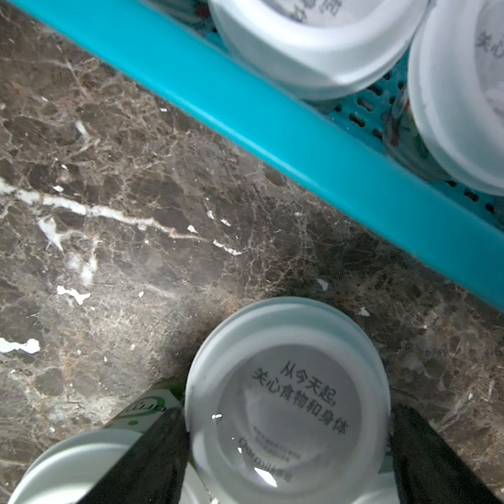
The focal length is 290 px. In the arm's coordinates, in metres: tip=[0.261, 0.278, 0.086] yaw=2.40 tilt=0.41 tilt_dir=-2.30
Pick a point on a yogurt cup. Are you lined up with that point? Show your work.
Yogurt cup: at (288, 401)
Spot straight below the gripper: (287, 415)
Error right in the image ≈ 0.000 m
Error up in the image ≈ 0.004 m
Image right, in the arm's axes = (cos(yaw), sin(yaw)) = (cos(2.40), sin(2.40)) = (-0.737, 0.675)
Image up, in the arm's axes = (-sin(yaw), cos(yaw)) = (-0.675, -0.737)
Move = error right × image right + error up × image up = 0.000 × (-0.737, 0.675) + 0.004 × (-0.675, -0.737) = (-0.003, -0.003) m
Target = tip + move = (0.261, 0.278) + (-0.003, -0.003) = (0.258, 0.275) m
Distance to move = √((-0.003)² + (-0.003)²) = 0.004 m
Lined up (within 0.02 m)? 0.004 < 0.02, so yes
